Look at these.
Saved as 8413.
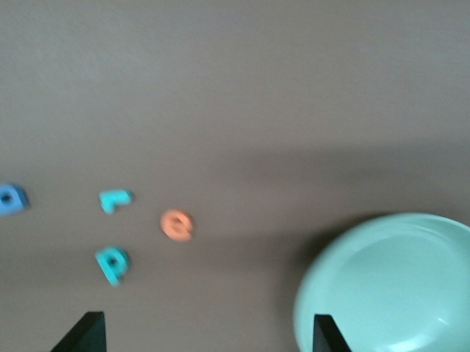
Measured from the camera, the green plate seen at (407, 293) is 33.9 centimeters away.
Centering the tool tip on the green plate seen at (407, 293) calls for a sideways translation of 17.8 centimeters right.
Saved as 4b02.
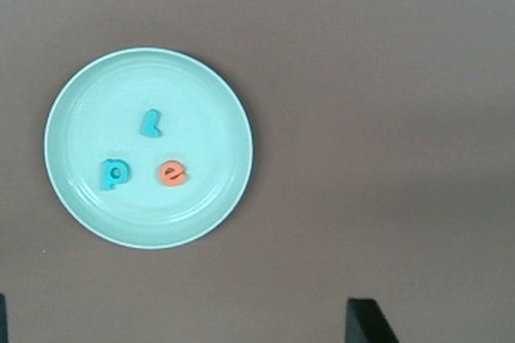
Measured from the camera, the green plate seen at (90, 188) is 57.5 centimeters away.
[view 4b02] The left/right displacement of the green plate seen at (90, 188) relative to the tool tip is 11.5 centimeters left.
